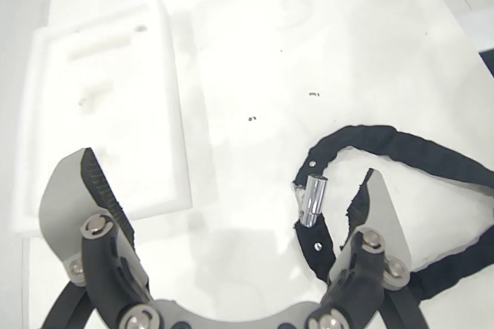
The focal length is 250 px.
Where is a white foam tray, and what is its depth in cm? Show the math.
Pixel: (101, 84)
Opposite edges: (21, 123), (179, 105)
Size in the image = √((179 − 21)² + (123 − 105)²) = 159 px
Actual size ≈ 20.7 cm
Distance = focal length × actual size / size in the image = 250 × 20.7 / 159 = 32.5 cm
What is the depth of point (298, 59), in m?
0.324
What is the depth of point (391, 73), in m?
0.297
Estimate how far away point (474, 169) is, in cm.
23.5
